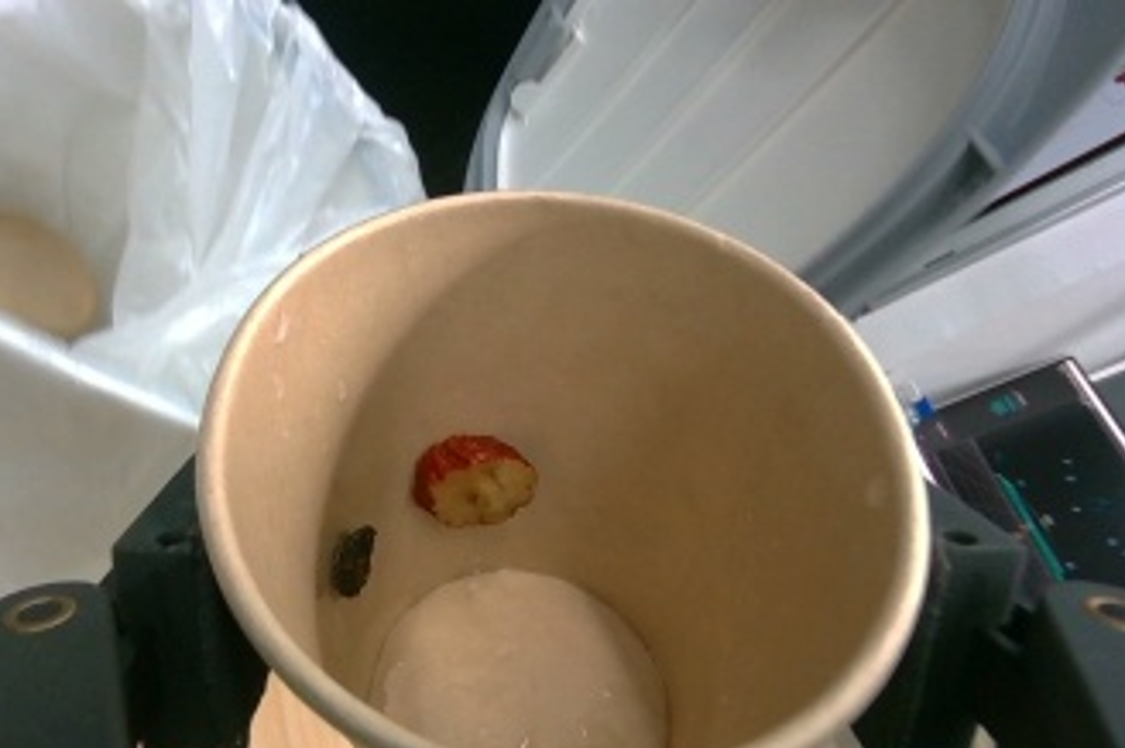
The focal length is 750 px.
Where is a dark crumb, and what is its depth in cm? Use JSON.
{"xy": [358, 540], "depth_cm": 12.0}
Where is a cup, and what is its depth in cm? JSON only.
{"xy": [564, 324], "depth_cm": 11.1}
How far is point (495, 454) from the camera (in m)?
0.133
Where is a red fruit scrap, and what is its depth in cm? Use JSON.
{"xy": [475, 488], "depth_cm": 13.5}
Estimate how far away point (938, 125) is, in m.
0.144
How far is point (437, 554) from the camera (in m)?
0.150
